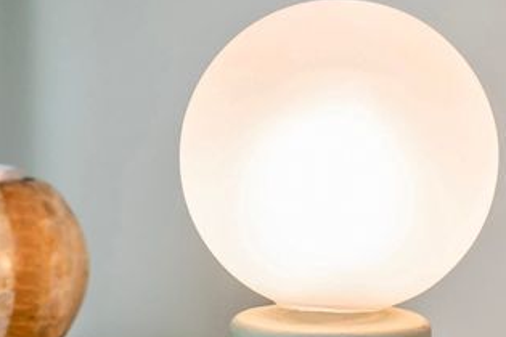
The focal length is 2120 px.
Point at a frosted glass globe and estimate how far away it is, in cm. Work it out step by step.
Pixel: (339, 154)
Edges: (180, 161), (495, 151)
Span in pixels = sqrt((495 - 180)**2 + (161 - 151)**2) = 315 px
True span ~ 12.0 cm
Depth = focal length * true span / span in pixels = 2120 * 12.0 / 315 = 80.8 cm
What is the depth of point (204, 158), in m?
0.827
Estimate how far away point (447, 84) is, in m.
0.809
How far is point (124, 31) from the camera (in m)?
1.244
